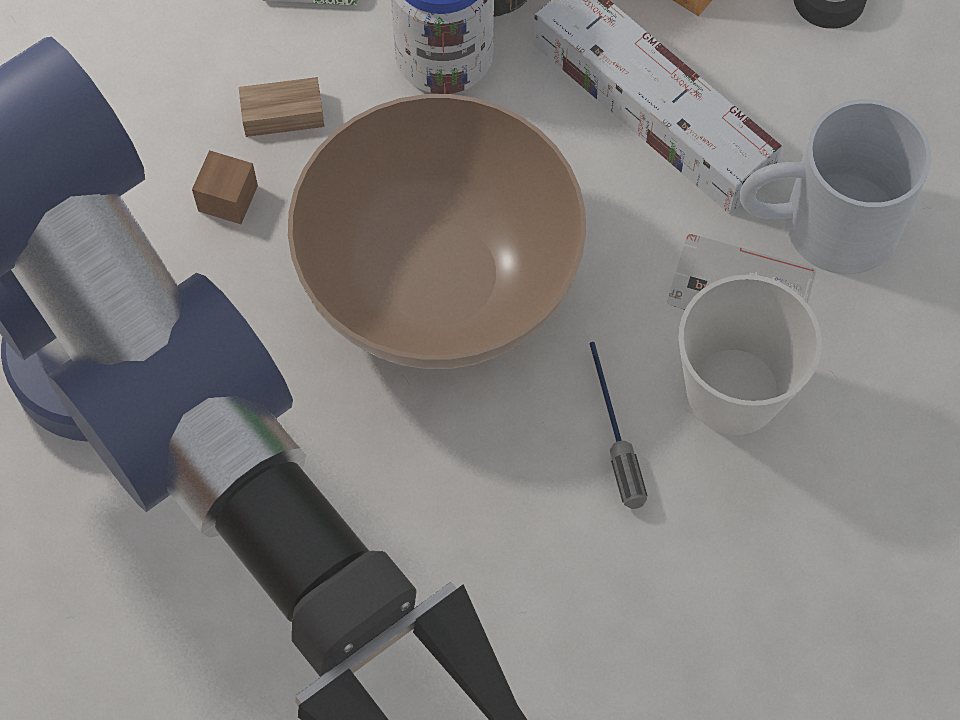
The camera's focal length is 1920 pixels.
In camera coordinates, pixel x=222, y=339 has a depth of ninety-four centimetres.
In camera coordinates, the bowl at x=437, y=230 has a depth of one hundred twenty-six centimetres.
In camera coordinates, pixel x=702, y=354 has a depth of one hundred twenty-two centimetres.
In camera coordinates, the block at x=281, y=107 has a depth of one hundred twenty-eight centimetres.
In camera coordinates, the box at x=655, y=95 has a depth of one hundred twenty-six centimetres.
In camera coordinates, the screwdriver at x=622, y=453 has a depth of one hundred nineteen centimetres.
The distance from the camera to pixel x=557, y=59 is one hundred thirty-one centimetres.
